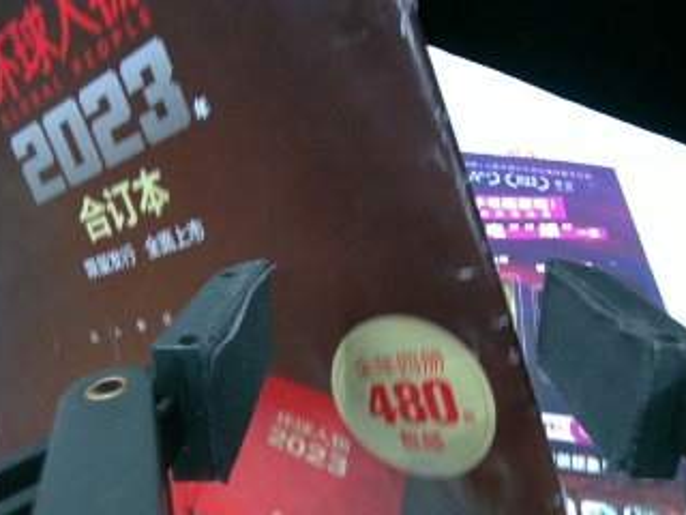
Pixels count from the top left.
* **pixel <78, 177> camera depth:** 7 in.
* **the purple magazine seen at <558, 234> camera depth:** 11 in.
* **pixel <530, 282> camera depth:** 10 in.
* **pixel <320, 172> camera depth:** 5 in.
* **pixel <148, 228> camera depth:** 6 in.
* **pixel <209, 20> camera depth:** 5 in.
